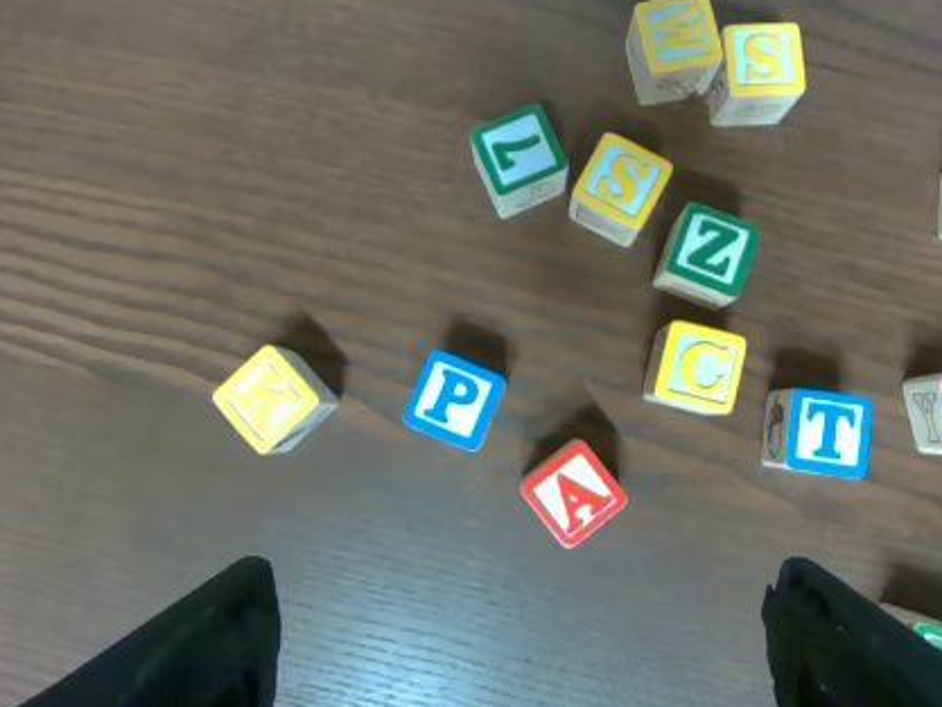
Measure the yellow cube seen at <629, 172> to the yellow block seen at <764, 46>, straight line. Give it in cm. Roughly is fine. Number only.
7
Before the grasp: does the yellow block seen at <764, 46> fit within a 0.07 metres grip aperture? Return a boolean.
True
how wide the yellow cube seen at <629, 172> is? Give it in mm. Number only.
30
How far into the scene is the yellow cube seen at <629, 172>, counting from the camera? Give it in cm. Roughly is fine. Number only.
28
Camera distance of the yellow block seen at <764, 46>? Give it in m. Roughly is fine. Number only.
0.29
